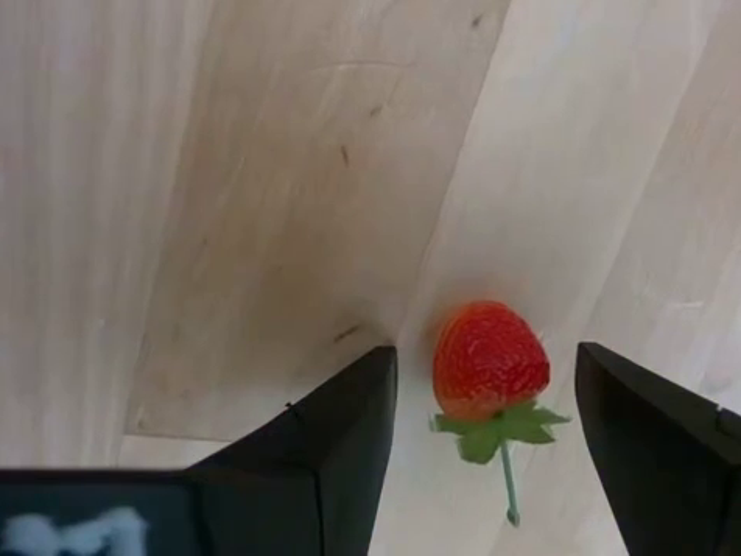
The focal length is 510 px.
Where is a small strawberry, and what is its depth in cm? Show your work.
Position in the image: (489, 363)
Opposite edges: (458, 442), (548, 368)
Apparent size = sqrt((548 - 458)**2 + (442 - 368)**2) = 117 px
Physical size ~ 2.3 cm
Distance from the camera = focal length * physical size / apparent size = 510 * 2.3 / 117 = 10.0 cm
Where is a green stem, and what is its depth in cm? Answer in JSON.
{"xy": [506, 463], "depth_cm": 11.7}
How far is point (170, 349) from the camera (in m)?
0.09
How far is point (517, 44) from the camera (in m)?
0.09
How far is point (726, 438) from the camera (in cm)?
6.4
